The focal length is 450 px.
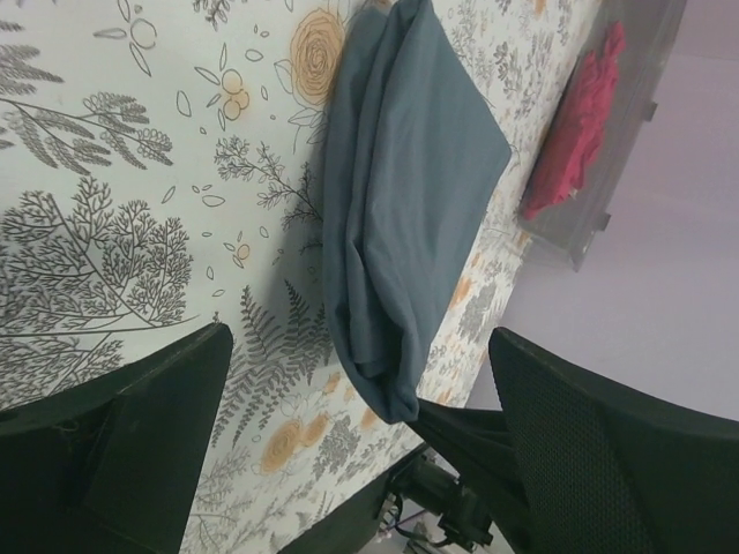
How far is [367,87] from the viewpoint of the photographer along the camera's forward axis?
20.8 cm

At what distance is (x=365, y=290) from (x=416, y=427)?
7.2 centimetres

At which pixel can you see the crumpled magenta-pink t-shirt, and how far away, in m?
(583, 104), 0.607 m

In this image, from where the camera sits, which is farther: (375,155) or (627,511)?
(375,155)

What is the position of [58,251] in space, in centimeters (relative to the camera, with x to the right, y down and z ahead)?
(-9.2, -0.9, 13.7)

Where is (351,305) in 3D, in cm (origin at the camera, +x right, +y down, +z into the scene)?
(-0.4, 1.2, 22.4)

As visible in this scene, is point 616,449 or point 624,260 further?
point 624,260

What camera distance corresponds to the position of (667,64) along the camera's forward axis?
0.790 m

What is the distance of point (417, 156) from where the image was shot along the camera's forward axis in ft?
0.830

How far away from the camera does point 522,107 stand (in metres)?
0.485

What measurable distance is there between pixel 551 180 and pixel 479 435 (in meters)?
0.496

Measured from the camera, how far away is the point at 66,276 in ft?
0.465

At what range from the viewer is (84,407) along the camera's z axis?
0.260ft

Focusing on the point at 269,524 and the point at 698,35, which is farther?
the point at 698,35

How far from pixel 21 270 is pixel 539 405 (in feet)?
0.482

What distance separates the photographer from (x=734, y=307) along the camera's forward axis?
738 millimetres

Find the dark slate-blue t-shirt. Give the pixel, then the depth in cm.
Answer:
(404, 173), 24.8 cm

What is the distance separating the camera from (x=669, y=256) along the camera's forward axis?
78.1 cm

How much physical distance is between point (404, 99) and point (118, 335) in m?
0.164
